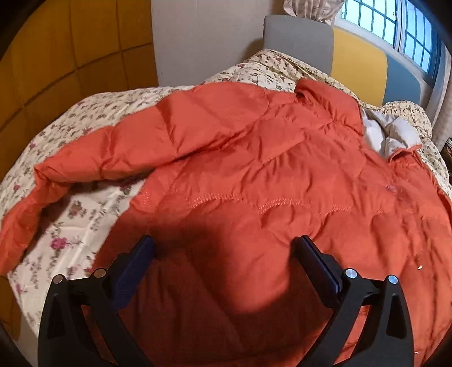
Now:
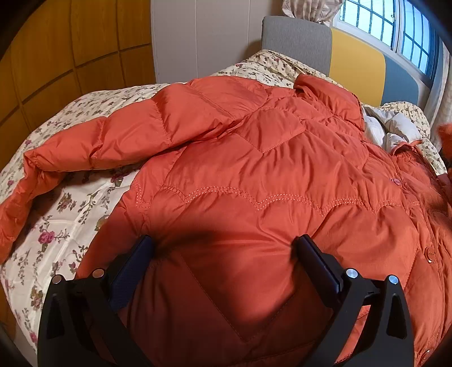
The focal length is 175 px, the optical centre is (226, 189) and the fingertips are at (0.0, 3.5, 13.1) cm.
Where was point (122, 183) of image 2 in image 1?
[130, 191]
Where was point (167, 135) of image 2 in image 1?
[173, 147]
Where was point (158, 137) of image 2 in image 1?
[164, 149]
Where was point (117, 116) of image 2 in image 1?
[124, 127]
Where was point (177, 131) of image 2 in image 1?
[182, 143]
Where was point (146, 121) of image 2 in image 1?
[152, 133]
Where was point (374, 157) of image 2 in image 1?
[371, 164]
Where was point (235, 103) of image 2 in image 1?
[237, 113]
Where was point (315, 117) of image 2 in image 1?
[314, 124]
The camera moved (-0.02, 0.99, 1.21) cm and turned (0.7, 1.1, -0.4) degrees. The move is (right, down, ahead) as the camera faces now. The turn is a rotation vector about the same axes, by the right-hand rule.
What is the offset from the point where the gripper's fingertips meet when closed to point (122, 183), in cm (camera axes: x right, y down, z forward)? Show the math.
Match in image 1: (130, 191)
Lens distortion: too large to triangulate
Estimated depth ≈ 14.9 cm
Right of the camera ≈ -10.1 cm
Down from the camera ≈ -0.6 cm
From the fingertips = (right, down, depth) − fingertips = (-10.1, -0.6, 14.9) − (0.0, 3.5, 13.1) = (-10.1, -4.1, 1.8) cm
Would the fingertips close on that exact spot? no
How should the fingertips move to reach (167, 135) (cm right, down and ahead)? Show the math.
Match in image 1: (173, 147)
Lens distortion: too large to triangulate
Estimated depth ≈ 14.3 cm
Right of the camera ≈ -5.2 cm
Down from the camera ≈ -4.7 cm
From the fingertips = (right, down, depth) − fingertips = (-5.2, -4.7, 14.3) − (0.0, 3.5, 13.1) = (-5.2, -8.2, 1.2) cm
Would the fingertips close on that exact spot? no
